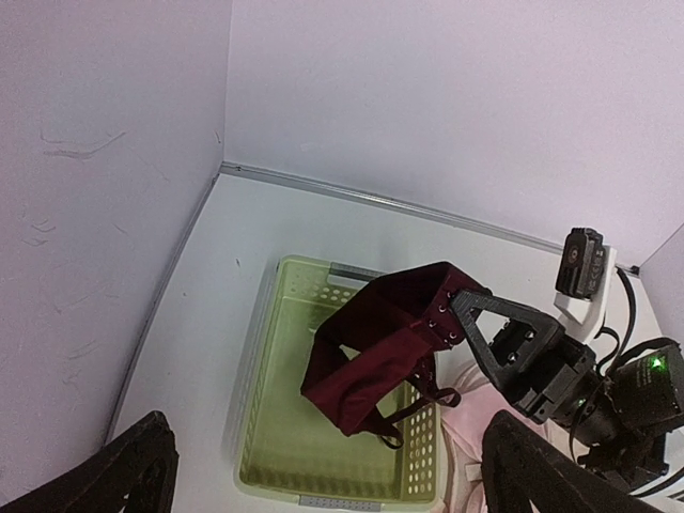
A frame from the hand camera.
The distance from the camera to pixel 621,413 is 8.0 in.
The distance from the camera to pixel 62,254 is 9.8 in.
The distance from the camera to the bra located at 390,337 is 10.8 in.
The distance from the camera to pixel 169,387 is 15.8 in.
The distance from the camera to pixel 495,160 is 25.2 in.
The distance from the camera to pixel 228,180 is 25.7 in.
